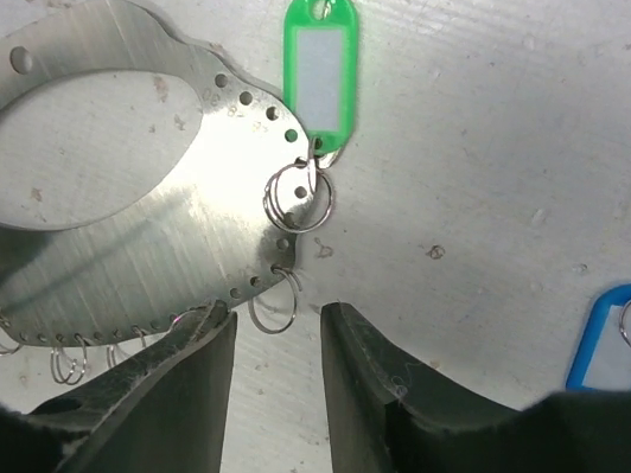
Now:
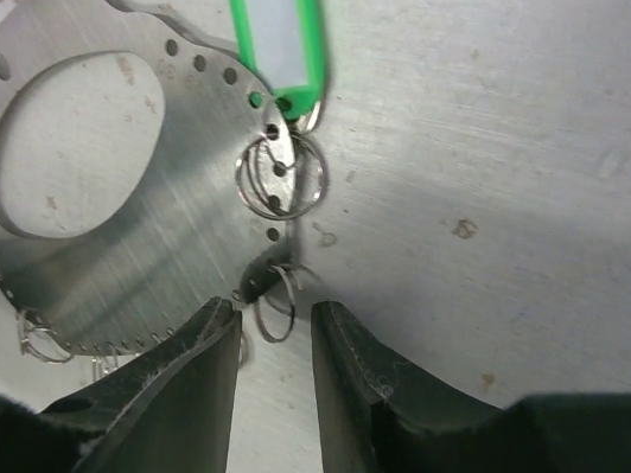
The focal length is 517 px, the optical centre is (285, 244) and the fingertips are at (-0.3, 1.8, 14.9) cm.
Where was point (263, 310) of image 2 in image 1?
[257, 307]
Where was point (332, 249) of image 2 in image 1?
[328, 260]
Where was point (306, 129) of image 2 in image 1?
[327, 165]
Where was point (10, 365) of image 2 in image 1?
out of view
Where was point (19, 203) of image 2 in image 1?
out of view
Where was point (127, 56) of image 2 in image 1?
[167, 77]
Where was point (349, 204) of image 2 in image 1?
[349, 226]
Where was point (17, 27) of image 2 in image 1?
[53, 31]
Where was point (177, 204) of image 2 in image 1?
[192, 210]
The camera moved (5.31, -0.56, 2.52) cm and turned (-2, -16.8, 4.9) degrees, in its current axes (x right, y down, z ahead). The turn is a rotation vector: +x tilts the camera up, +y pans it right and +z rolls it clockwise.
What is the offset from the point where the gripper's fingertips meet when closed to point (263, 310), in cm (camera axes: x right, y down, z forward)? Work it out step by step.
Match in image 1: (257, 307)
Lens distortion: small
With the camera's turn undone = (257, 307) rotated by (2, 16.8, -4.9) degrees = (416, 286)
Shift in x = 416 − 263 = 153 px
Pixels from centre = 416 − 285 = 131 px
Depth = (focal length × move right − pixels from centre × move ahead) ÷ shift = (517 × 5.31 − 131 × 2.52) ÷ 153 = (2745.27 − 330.12) ÷ 153 = 2415.15 ÷ 153 = 15.8 cm
Right of the camera = (x − centre x) × depth ÷ focal length = (263 − 285) × 15.8 ÷ 517 = -0.7 cm
Down from the camera = (y − centre y) × depth ÷ focal length = (310 − 244) × 15.8 ÷ 517 = 2.0 cm
From the fingertips = (right, down, depth) − fingertips = (-0.7, 2.0, 15.8) − (-0.3, 1.8, 14.9) = (-0.4, 0.2, 0.9) cm
Would the fingertips close on that exact spot? yes
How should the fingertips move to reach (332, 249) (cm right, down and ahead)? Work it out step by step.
Match in image 1: (328, 260)
Lens distortion: small
With the camera's turn undone = (328, 260) rotated by (2, 16.8, -4.9) degrees = (490, 232)
Shift in x = 490 − 332 = 158 px
Pixels from centre = 490 − 285 = 205 px
Depth = (focal length × move right − pixels from centre × move ahead) ÷ shift = (517 × 5.31 − 205 × 2.52) ÷ 158 = (2745.27 − 516.6) ÷ 158 = 2228.67 ÷ 158 = 14.1 cm
Right of the camera = (x − centre x) × depth ÷ focal length = (332 − 285) × 14.1 ÷ 517 = 1.3 cm
Down from the camera = (y − centre y) × depth ÷ focal length = (249 − 244) × 14.1 ÷ 517 = 0.1 cm
From the fingertips = (right, down, depth) − fingertips = (1.3, 0.1, 14.1) − (-0.3, 1.8, 14.9) = (1.6, -1.7, -0.8) cm
Would the fingertips close on that exact spot? maybe
